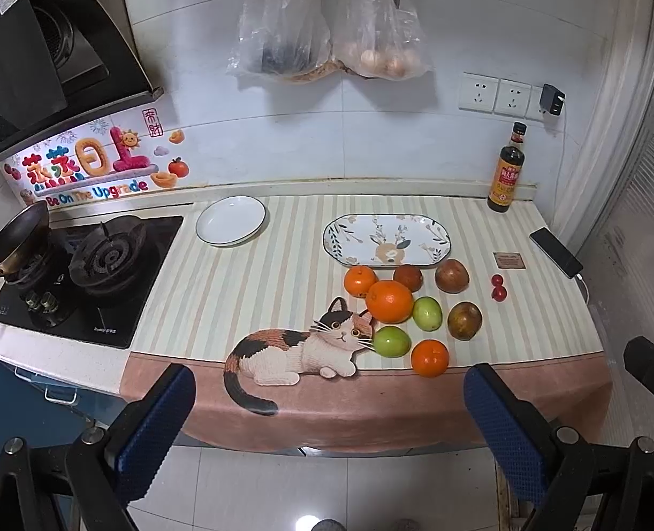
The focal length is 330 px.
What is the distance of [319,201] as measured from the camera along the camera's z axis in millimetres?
822

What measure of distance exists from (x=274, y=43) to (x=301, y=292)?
465 millimetres

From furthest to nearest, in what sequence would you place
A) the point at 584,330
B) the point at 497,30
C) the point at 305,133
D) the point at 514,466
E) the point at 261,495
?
the point at 261,495, the point at 305,133, the point at 584,330, the point at 497,30, the point at 514,466

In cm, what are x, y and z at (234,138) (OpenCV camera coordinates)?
(-22.1, -30.4, 72.5)

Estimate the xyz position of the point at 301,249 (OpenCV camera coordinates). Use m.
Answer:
(-0.057, -0.035, 0.715)

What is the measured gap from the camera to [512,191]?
2.353 ft

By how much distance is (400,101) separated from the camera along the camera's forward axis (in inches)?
25.19

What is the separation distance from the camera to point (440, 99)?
62.5 centimetres

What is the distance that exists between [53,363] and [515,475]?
2.745 ft

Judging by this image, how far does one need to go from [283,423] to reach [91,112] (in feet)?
2.497

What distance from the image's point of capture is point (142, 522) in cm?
86.7

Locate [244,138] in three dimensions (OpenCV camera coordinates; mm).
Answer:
(-196, -302, 724)

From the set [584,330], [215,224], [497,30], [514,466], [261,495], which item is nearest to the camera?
[514,466]

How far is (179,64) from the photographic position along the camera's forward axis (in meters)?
0.565

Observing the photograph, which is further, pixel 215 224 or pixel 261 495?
pixel 261 495

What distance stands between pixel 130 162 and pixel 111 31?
0.438m

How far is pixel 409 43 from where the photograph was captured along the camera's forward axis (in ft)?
1.500

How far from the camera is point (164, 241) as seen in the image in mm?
759

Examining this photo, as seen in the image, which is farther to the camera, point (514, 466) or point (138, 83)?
point (138, 83)

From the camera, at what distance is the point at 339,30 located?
0.478 meters

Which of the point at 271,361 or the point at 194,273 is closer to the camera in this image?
the point at 271,361

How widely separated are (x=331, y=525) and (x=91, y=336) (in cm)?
95.5

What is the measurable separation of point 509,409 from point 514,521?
1.305 meters
